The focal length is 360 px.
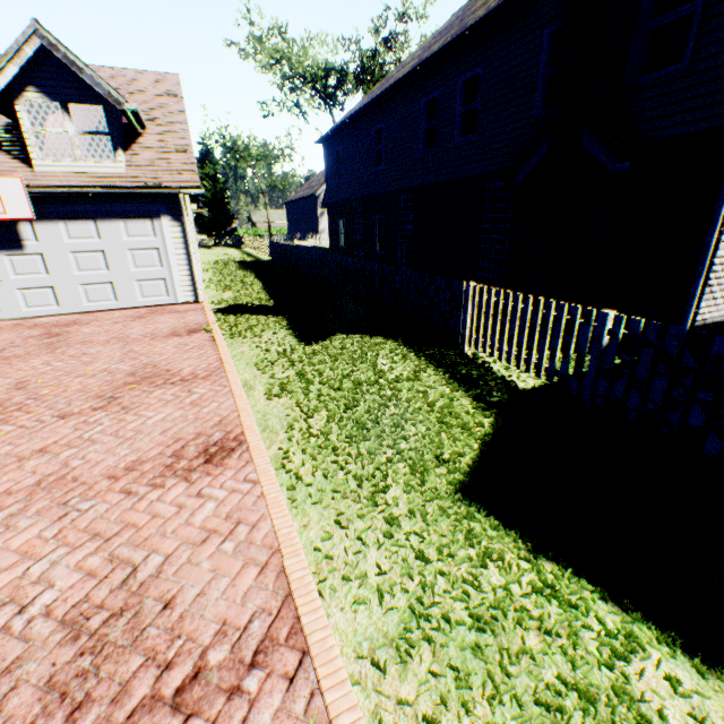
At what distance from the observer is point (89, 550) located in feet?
10.7

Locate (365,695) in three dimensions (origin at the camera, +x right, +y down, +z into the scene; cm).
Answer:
(3, 219, 238)

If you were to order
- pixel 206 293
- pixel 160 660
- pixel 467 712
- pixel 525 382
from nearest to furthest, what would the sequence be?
pixel 467 712
pixel 160 660
pixel 525 382
pixel 206 293

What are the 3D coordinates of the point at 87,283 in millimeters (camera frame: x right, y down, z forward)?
(-8289, -2375, 10938)

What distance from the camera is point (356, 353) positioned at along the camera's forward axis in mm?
7270

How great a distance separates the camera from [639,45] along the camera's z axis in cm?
645

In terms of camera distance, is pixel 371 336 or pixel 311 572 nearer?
pixel 311 572

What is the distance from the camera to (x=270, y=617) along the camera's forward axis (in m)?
2.77

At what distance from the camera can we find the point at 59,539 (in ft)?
11.1

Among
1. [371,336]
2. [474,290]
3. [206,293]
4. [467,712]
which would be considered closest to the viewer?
[467,712]

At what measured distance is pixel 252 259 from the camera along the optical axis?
27.4 m

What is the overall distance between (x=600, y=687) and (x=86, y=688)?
3377mm

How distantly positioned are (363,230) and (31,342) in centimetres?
1383

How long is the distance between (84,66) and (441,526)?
43.2 ft

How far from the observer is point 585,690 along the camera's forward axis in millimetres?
2408

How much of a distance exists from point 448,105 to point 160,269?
10.3 m

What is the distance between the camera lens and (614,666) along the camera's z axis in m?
2.52

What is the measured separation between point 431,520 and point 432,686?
1.34 meters

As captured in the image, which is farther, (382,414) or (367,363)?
(367,363)

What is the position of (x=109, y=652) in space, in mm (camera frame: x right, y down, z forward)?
(-1779, 2041, 2547)

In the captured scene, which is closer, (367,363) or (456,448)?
(456,448)

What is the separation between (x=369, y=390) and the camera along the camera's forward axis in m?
5.74

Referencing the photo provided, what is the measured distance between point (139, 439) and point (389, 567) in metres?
3.67
